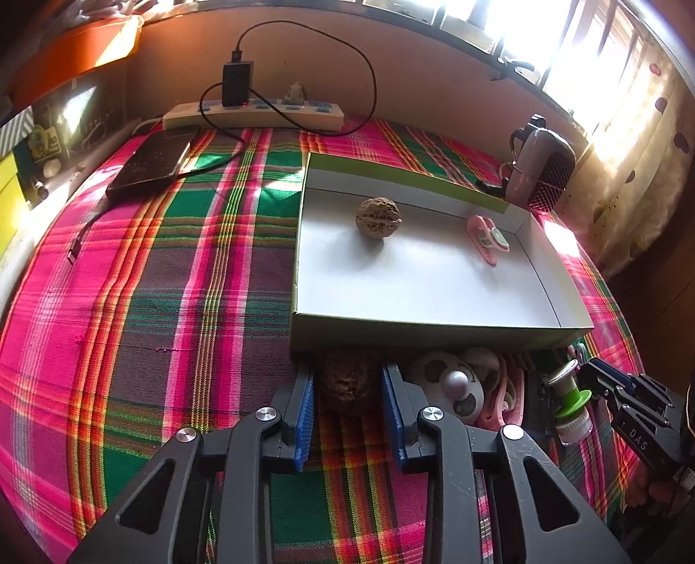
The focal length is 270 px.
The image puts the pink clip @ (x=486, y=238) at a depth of 0.214 metres.
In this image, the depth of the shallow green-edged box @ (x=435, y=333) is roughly 0.121 metres.
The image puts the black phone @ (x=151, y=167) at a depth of 0.180 metres.
